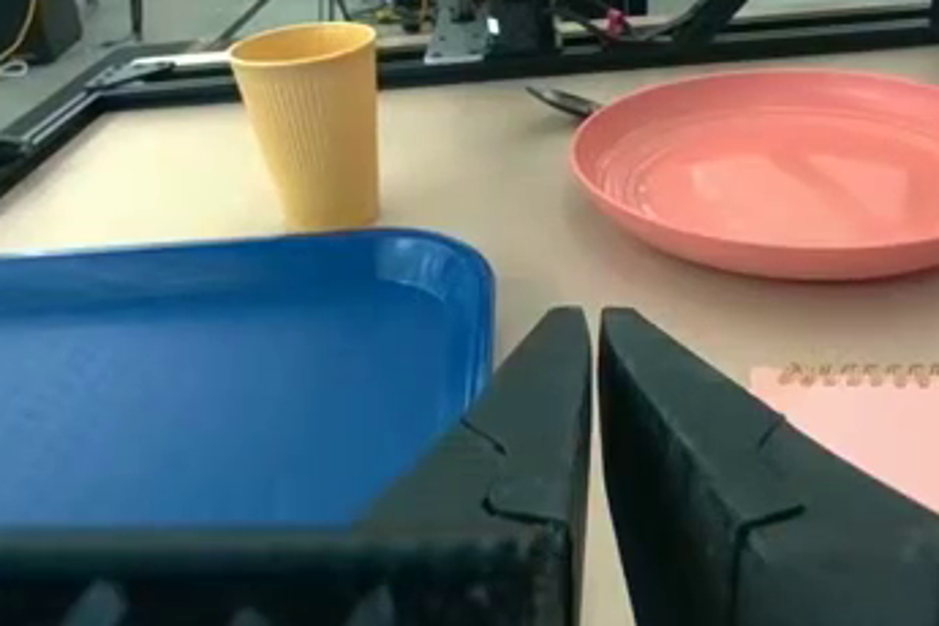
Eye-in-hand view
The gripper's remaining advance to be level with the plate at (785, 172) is 0.36 m.
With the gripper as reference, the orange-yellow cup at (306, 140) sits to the left.
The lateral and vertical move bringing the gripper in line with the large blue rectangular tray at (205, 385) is 0.14 m to the left and 0.15 m down.
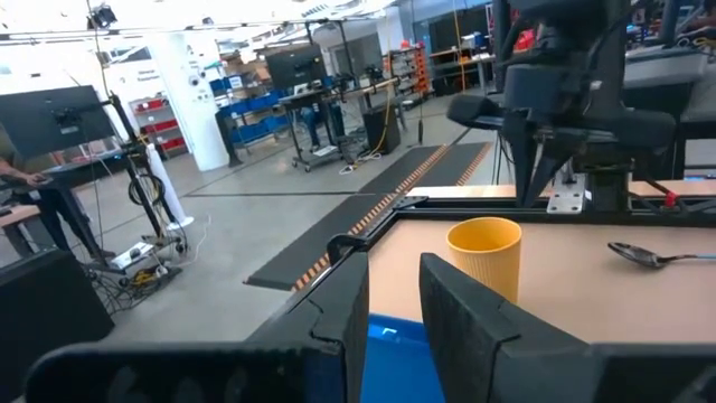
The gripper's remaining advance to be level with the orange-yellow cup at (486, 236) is 0.30 m.
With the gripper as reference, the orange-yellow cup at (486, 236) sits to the right.
